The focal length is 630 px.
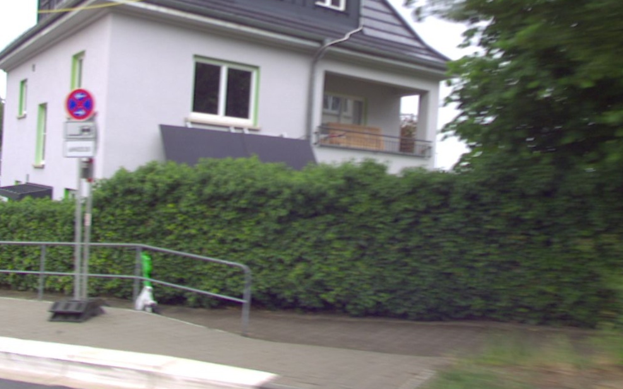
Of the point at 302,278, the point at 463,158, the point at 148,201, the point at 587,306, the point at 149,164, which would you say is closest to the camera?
the point at 587,306

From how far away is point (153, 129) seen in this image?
1271 cm

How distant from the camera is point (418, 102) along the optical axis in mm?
17609

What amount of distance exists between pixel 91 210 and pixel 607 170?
28.3 feet

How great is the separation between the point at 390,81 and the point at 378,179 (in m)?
6.81

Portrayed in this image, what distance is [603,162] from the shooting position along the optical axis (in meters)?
8.86

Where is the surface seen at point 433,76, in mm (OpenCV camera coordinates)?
(3319, -3132, 17236)

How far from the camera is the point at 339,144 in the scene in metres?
17.2

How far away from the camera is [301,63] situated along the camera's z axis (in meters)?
14.8

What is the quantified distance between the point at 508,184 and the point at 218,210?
4660 mm

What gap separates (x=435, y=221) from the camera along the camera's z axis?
9610 millimetres

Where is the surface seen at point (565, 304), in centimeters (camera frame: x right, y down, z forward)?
(345, 146, 869)

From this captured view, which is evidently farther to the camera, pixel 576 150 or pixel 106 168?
pixel 106 168

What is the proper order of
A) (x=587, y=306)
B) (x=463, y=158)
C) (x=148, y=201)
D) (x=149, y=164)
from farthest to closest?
(x=149, y=164)
(x=463, y=158)
(x=148, y=201)
(x=587, y=306)

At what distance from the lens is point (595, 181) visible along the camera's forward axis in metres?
8.43

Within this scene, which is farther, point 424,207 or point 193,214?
point 193,214

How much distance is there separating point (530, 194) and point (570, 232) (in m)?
0.73

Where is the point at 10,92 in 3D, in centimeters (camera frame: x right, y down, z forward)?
(-980, -322, 2019)

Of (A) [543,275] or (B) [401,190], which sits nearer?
(A) [543,275]

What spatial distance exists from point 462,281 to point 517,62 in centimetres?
312

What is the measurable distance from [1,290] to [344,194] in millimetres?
7806

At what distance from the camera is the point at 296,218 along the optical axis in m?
10.3

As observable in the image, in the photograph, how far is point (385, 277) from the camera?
9655 millimetres
